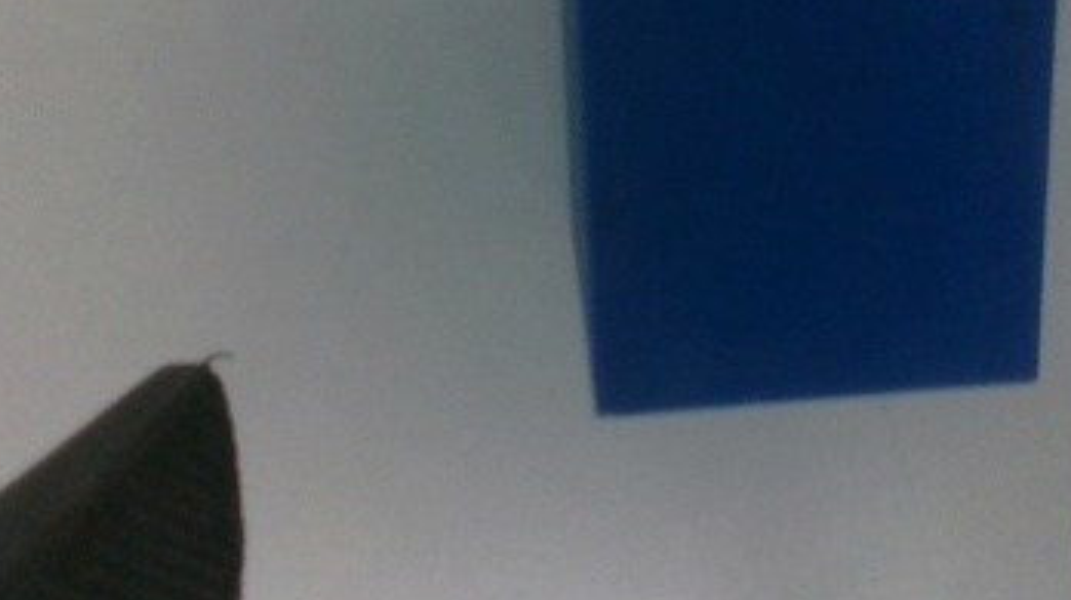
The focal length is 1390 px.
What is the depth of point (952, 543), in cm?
22.2
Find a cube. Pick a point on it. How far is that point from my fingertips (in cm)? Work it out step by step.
Where the fingertips would meet: pixel (674, 446), depth ≈ 11.9 cm
Cube: pixel (810, 23), depth ≈ 14.3 cm
Ahead = object depth - fingertip depth = 14.3 - 11.9 = 2.4 cm
Right of the fingertips ≈ 1.5 cm
Down from the fingertips ≈ -3.8 cm
Total distance = sqrt(ahead^2 + right^2 + down^2) = sqrt(2.4^2 + 1.5^2 + (-3.8)^2) = 4.7 cm
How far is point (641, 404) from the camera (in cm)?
15.8
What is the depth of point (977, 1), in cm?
14.6
